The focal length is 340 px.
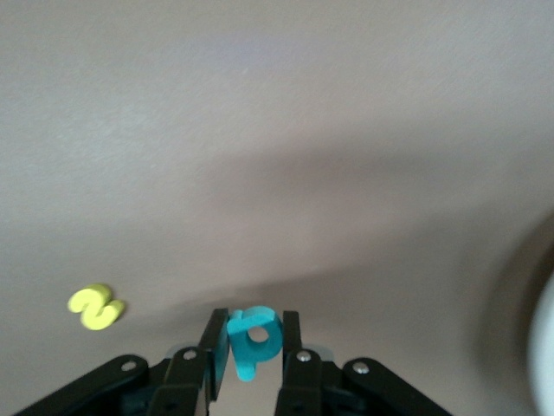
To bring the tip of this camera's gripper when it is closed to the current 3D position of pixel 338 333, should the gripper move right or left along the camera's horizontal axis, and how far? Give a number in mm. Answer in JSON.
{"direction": "right", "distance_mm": 45}

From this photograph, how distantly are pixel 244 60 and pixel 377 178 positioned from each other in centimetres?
9.1

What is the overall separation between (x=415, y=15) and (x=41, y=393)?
0.964ft

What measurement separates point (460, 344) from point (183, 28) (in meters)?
0.229

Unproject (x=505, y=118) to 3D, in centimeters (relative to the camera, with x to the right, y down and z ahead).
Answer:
(11.7, -4.7, 17.2)

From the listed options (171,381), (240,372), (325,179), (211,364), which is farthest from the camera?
(325,179)

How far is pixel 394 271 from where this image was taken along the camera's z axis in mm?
187

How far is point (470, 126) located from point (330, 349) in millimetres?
145

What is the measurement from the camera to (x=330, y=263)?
186mm

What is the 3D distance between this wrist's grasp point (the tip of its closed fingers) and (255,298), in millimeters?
27

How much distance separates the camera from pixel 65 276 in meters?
0.185

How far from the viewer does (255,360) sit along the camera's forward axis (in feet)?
0.498

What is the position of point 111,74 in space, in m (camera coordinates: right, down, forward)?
(-0.083, -0.067, 0.165)

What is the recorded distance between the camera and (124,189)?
0.577ft

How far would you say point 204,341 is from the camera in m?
0.129

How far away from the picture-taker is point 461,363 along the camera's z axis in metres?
0.198

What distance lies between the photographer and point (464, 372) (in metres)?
0.199

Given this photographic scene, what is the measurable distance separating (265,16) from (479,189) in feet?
0.466

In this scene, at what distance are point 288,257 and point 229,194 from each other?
0.154ft

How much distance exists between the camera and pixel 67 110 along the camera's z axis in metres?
0.168

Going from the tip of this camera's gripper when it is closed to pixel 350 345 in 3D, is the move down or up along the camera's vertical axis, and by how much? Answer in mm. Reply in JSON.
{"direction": "down", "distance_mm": 20}

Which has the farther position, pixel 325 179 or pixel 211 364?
pixel 325 179

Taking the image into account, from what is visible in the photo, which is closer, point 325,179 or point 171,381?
point 171,381

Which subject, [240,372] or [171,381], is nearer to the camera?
[171,381]

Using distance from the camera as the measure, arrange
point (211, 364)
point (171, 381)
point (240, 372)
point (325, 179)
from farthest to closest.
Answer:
point (325, 179) > point (240, 372) > point (211, 364) > point (171, 381)

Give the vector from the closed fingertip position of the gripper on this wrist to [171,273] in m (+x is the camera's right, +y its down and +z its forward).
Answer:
(-0.049, -0.024, 0.021)

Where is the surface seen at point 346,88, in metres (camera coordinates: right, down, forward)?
(0.034, -0.061, 0.168)
